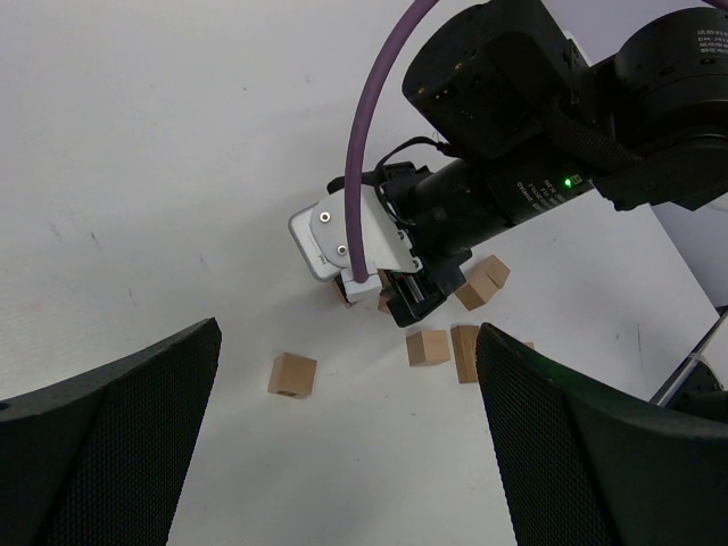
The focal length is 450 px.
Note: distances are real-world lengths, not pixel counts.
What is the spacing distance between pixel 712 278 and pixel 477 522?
655 millimetres

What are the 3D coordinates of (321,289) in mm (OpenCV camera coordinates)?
(-40, 13, 434)

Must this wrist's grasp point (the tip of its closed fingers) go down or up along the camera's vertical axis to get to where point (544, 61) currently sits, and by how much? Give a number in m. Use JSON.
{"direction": "up", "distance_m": 0.112}

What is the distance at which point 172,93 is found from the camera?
1.434 ft

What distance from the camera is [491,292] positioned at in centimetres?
49.3

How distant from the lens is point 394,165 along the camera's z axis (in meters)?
0.343

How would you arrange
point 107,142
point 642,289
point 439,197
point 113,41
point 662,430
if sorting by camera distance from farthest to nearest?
1. point 642,289
2. point 113,41
3. point 107,142
4. point 439,197
5. point 662,430

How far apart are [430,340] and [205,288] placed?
21.5 cm

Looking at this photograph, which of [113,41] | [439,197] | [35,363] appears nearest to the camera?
[439,197]

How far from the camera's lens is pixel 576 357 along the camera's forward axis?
21.86 inches

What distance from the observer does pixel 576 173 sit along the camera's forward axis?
9.23 inches

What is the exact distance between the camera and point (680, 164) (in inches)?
7.69

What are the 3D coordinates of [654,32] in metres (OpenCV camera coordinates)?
(0.140, -0.117, 0.211)

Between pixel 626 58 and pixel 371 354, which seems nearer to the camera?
pixel 626 58

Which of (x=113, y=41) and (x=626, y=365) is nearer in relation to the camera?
(x=113, y=41)

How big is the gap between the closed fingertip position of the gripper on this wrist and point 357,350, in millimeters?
285

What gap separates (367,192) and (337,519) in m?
0.271

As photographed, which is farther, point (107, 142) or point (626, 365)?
point (626, 365)

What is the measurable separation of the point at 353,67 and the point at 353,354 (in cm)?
36.5

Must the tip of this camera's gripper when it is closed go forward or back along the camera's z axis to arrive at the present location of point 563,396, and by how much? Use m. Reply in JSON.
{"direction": "back", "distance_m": 0.064}

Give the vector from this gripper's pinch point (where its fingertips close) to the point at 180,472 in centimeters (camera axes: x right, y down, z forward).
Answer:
(-4.4, 3.6, -2.9)

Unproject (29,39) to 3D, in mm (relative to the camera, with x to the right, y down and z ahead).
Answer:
(-297, -211, 393)

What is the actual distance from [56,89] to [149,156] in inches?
3.74

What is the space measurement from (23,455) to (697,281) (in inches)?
38.30

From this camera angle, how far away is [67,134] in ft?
1.246

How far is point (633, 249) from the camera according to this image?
2.276 ft

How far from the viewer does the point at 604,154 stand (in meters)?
0.210
